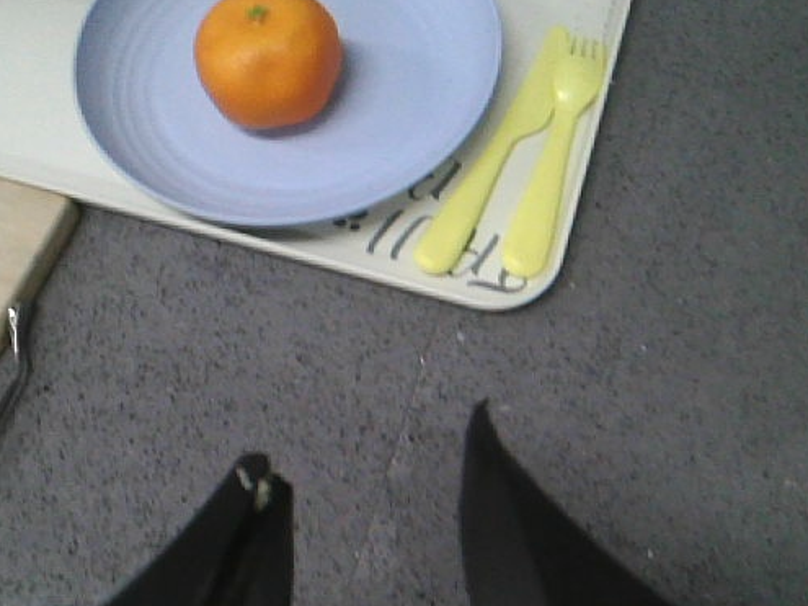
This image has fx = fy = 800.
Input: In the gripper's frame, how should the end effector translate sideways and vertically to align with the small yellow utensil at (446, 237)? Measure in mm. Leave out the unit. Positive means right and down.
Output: 39, 44
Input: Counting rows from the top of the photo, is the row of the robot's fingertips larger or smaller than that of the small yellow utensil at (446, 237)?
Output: larger
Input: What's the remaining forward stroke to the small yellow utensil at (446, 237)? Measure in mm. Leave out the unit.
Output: 279
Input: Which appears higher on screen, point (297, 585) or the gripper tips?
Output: the gripper tips
